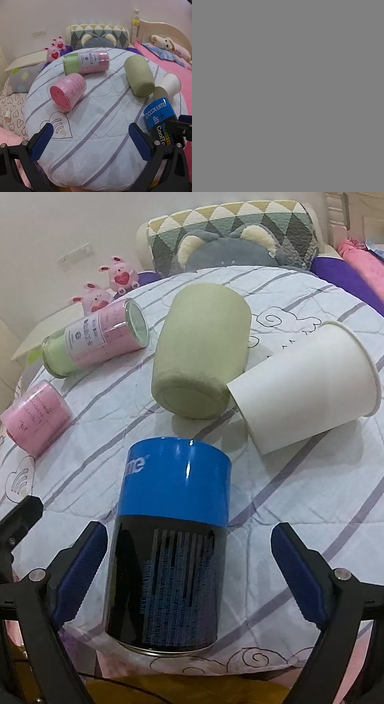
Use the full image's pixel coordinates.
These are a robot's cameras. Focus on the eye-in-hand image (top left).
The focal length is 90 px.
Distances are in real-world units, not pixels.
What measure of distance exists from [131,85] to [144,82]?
0.04 metres

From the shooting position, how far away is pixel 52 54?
559mm

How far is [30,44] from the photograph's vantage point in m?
0.96

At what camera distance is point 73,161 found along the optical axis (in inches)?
4.72

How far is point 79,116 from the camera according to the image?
17.9 cm

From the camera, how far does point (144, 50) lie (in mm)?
869

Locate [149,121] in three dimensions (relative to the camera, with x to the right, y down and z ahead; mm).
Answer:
(104, 49, 150)

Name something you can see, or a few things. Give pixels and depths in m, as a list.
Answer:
- pink container (67,91): 0.150 m

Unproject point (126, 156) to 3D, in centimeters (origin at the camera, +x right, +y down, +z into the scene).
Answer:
(5.5, 10.5, 12.7)

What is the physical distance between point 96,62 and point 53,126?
0.19 meters

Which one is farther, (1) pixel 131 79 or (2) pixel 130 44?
(2) pixel 130 44

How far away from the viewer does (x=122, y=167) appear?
0.12 meters

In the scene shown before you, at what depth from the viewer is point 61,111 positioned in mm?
183

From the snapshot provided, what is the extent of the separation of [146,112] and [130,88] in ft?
0.32

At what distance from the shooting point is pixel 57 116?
17.4 centimetres

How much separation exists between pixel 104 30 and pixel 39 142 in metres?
1.10

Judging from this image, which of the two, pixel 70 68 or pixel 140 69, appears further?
pixel 70 68

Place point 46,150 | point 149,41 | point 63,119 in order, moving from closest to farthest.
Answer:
point 46,150, point 63,119, point 149,41
